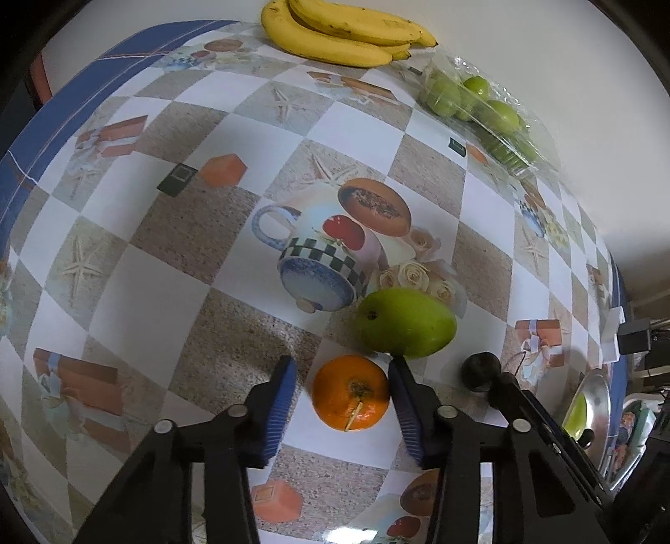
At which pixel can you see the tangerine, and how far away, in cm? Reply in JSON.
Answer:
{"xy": [350, 393], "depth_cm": 10.1}

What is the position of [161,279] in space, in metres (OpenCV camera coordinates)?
(-0.098, -0.008, 0.117)

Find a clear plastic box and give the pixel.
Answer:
(481, 104)

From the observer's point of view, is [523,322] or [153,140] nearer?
[153,140]

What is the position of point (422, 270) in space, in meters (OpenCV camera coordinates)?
(0.054, -0.016, 0.160)

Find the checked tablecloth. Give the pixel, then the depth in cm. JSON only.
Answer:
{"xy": [209, 234], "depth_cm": 13.0}

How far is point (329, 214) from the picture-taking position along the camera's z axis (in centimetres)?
15.1

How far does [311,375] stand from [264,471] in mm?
61

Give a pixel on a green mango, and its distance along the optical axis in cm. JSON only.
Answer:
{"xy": [406, 322], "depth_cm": 11.4}

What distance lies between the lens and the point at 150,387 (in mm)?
103

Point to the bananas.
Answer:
[344, 33]

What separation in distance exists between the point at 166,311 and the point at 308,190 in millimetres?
111

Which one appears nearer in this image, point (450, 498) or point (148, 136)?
point (450, 498)

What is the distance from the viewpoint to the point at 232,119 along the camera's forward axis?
14.9 cm

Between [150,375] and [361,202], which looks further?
[361,202]

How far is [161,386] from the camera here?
105mm

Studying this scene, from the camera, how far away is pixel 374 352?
0.140 m

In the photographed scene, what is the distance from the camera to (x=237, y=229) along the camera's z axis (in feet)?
0.442

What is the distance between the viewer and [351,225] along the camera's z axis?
15.3 centimetres

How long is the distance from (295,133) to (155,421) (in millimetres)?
206

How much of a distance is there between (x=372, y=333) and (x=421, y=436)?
0.058 m

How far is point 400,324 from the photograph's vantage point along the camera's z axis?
114 mm
